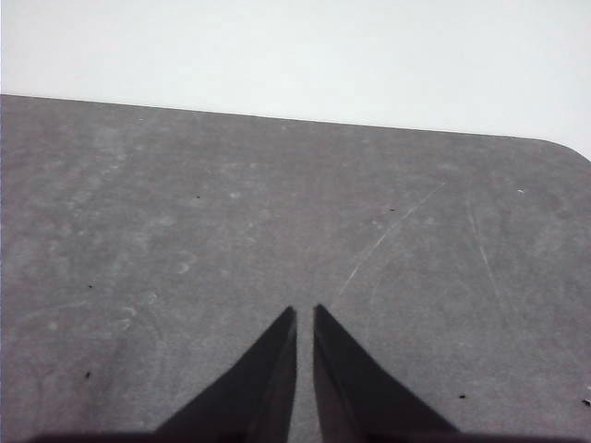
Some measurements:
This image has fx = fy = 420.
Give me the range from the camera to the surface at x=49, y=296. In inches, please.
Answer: 13
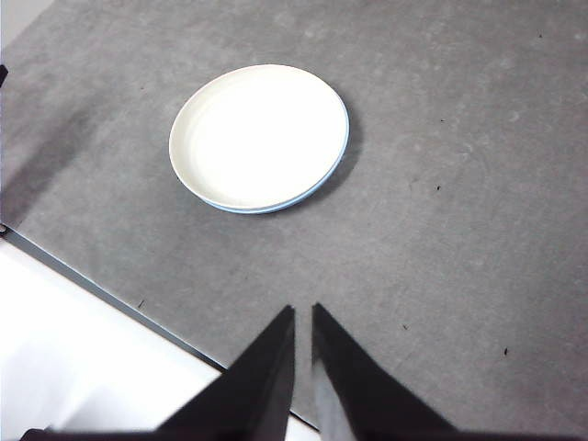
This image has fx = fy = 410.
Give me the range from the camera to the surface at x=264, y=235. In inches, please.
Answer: 17
